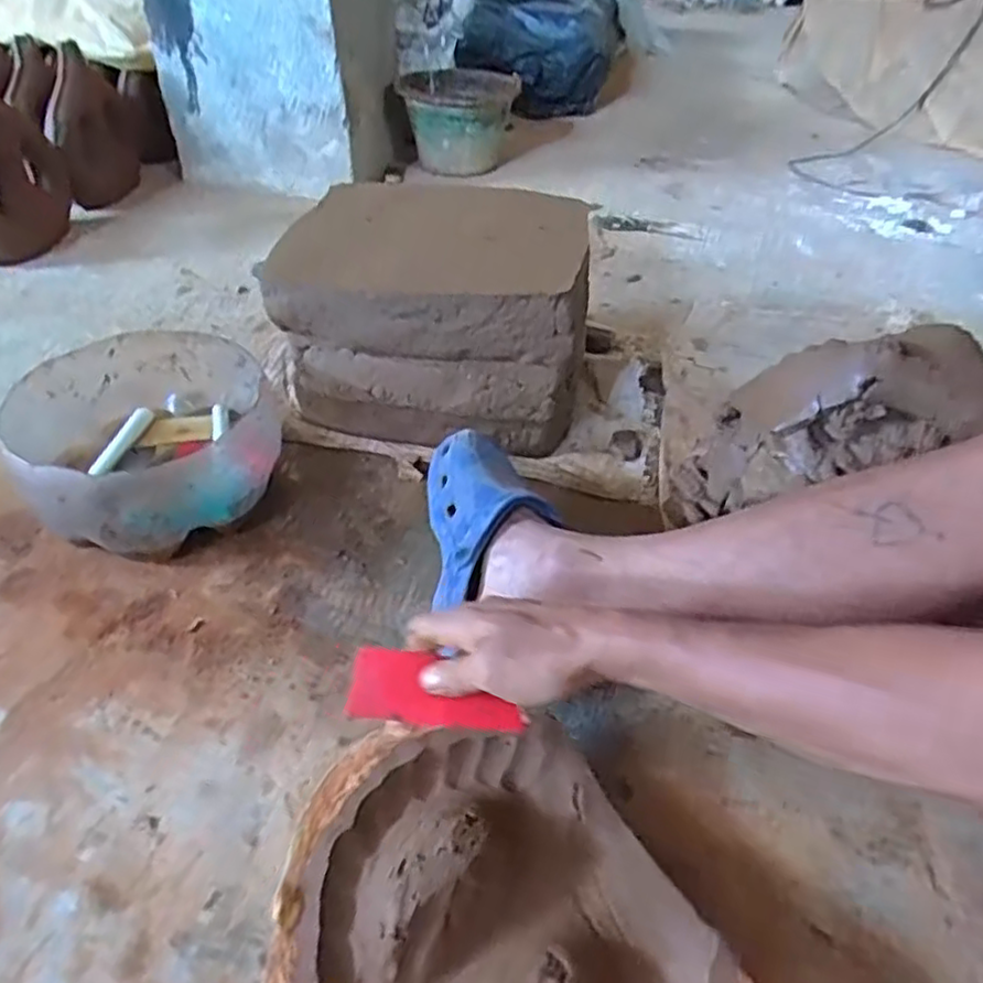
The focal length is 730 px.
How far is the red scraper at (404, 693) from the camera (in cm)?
46.7
